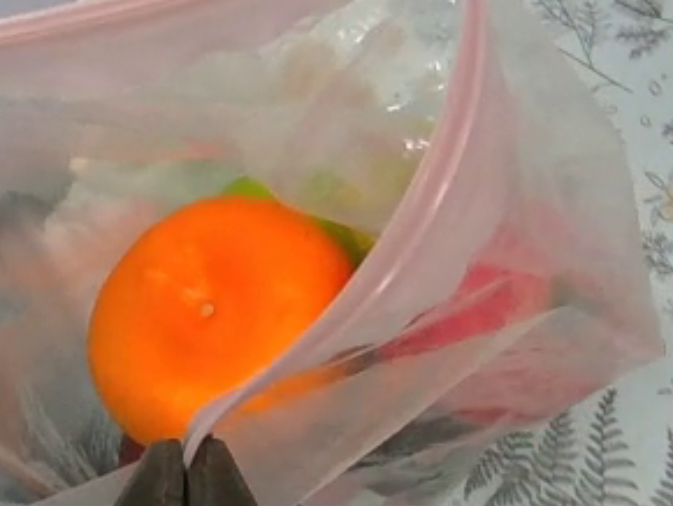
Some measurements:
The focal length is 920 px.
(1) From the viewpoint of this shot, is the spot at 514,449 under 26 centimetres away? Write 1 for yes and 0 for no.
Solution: 0
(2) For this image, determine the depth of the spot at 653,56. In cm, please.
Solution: That's 45 centimetres.
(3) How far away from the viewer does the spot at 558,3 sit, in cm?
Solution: Depth: 48 centimetres.
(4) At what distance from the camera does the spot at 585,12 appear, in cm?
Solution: It's roughly 47 centimetres from the lens.
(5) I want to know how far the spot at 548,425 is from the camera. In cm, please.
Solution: 43 centimetres or so.
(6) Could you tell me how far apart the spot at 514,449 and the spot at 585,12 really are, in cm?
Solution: My estimate is 21 centimetres.
